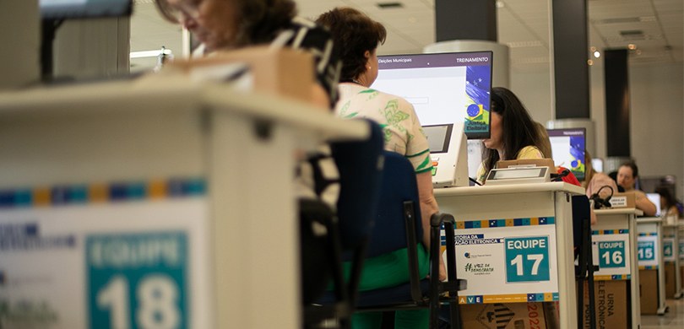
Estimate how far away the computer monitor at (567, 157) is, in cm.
649.2
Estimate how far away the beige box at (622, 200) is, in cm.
553.1
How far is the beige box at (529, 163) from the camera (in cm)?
364.3
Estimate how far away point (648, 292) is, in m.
7.56
